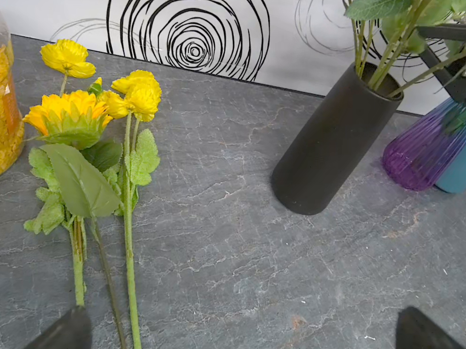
How much farther forward along the gripper's axis is the black vase than the fingertips? -> 27.2 cm
Check whether the black vase lies right of the TCP. Answer yes or no. -> Yes
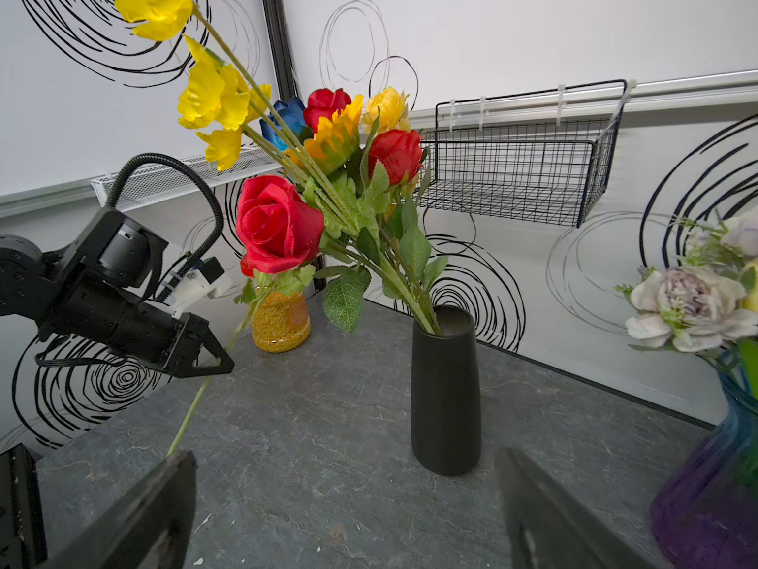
How much farther forward along the gripper's axis is the black vase than the fingertips? -> 23.2 cm
Check whether the black vase lies right of the TCP. Answer yes or no. -> Yes
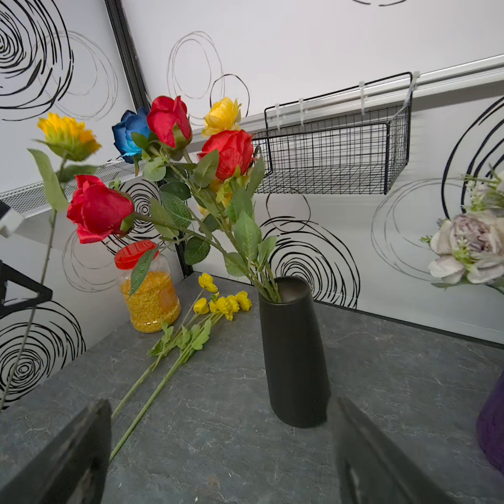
How much farther forward along the gripper's axis is the black vase than the fingertips? -> 23.1 cm
Check whether the black vase lies right of the TCP. Answer yes or no. -> Yes
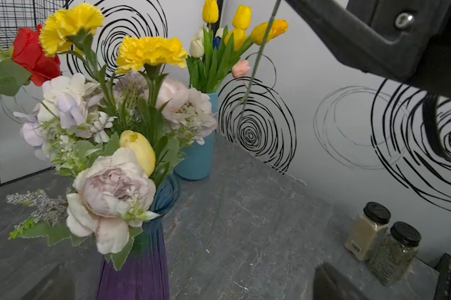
How much farther forward along the gripper's axis is the yellow tulip bud @ (x=132, y=139) than the fingertips? -> 15.3 cm
Check whether the yellow tulip bud @ (x=132, y=139) lies right of the TCP. Answer yes or no. -> No
